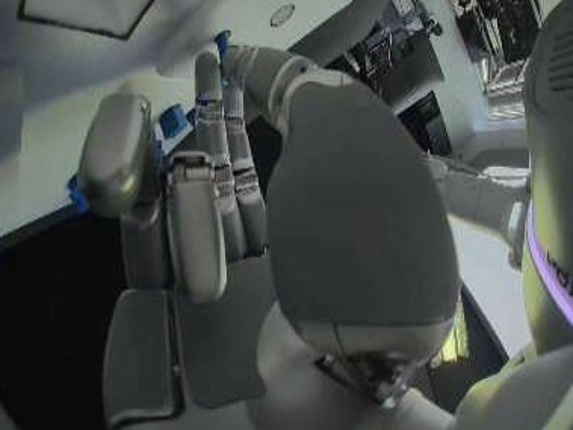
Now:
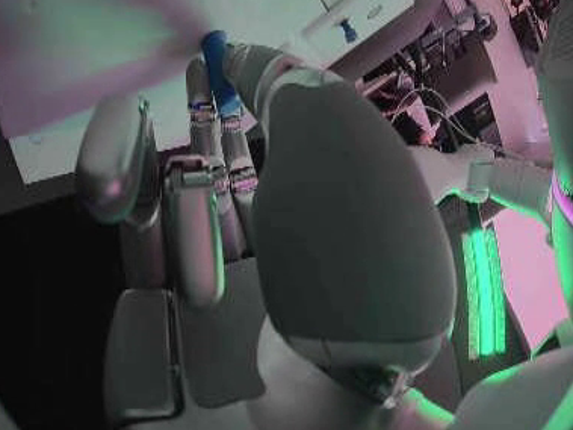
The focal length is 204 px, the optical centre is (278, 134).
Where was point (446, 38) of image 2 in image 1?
[393, 38]
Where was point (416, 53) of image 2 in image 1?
[360, 54]
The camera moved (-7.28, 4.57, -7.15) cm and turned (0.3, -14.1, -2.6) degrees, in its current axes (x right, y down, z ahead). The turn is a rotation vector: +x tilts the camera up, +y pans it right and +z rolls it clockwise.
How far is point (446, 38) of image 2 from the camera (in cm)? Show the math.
Match in image 1: (393, 38)
Lens distortion: too large to triangulate
Depth by eye: about 106.2 cm
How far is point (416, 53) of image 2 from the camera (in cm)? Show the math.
Match in image 1: (360, 54)
Lens distortion: too large to triangulate
Depth by eye: about 63.1 cm
